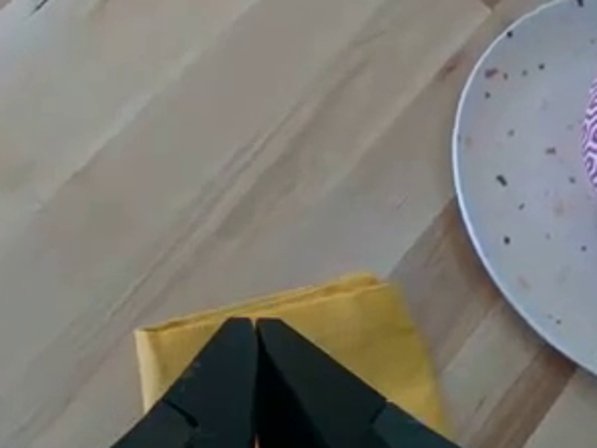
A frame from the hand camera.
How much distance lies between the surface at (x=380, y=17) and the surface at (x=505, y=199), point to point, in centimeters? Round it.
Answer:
11 cm
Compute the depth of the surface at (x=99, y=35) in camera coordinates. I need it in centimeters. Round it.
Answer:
31 cm
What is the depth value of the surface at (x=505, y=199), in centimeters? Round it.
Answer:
32 cm
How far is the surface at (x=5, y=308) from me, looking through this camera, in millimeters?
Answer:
262 mm
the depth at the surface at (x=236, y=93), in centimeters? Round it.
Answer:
31 cm
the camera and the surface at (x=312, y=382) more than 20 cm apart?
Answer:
nope
